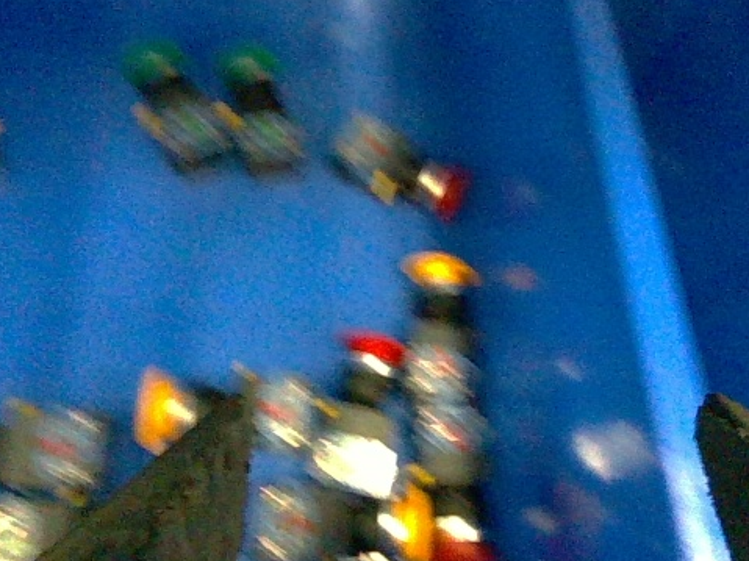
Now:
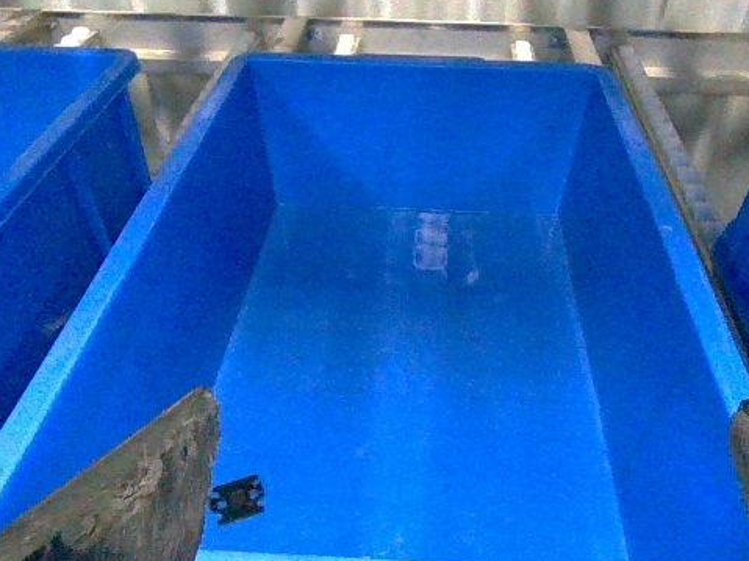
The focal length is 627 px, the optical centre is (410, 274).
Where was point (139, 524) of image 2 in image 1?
on the gripper
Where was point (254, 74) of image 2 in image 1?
out of view
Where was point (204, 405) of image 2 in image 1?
on the gripper
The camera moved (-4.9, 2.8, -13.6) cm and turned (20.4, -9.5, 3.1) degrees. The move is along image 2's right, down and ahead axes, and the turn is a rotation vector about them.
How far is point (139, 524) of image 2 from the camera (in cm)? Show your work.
In image 1: it moves with the camera, so can't triangulate
Depth by eye ≈ 7.7 cm
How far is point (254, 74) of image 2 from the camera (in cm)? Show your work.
In image 1: out of view, so can't triangulate
Depth by eye ≈ 62.4 cm
